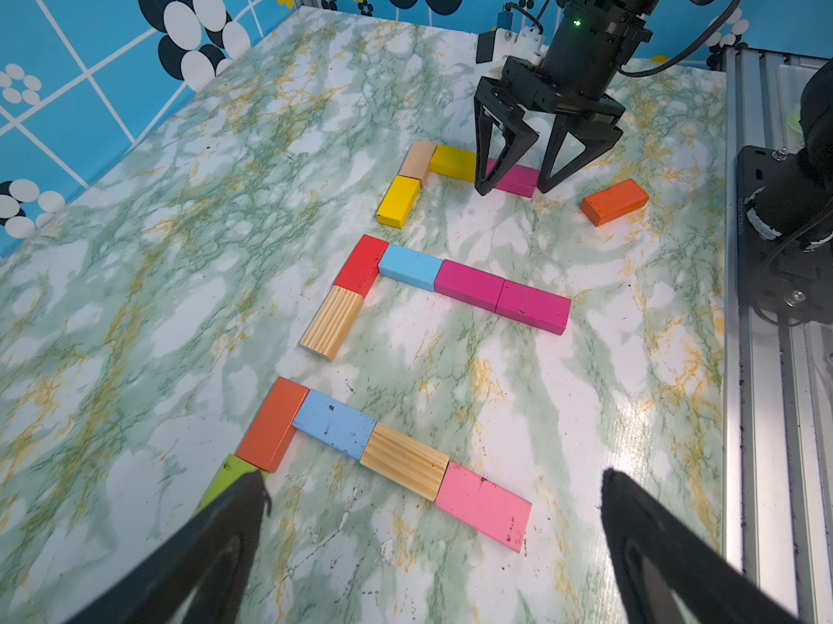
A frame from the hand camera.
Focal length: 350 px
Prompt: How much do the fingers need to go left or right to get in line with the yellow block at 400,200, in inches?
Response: left: 1.0in

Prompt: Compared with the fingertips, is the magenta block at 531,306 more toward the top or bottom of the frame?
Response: top

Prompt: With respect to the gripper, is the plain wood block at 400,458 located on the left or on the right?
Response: left

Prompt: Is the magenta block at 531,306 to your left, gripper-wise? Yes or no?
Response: no

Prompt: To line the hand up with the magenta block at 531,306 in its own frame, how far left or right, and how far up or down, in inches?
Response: right: 3.7in; down: 2.4in

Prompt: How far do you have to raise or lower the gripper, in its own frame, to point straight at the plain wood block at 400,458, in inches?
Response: down: 5.0in

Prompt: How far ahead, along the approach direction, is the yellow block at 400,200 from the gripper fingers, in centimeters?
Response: 31.6cm

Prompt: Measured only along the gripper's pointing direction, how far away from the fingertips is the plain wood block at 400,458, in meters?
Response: 0.113m

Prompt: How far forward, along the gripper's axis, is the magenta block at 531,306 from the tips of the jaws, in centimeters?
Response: 20.5cm

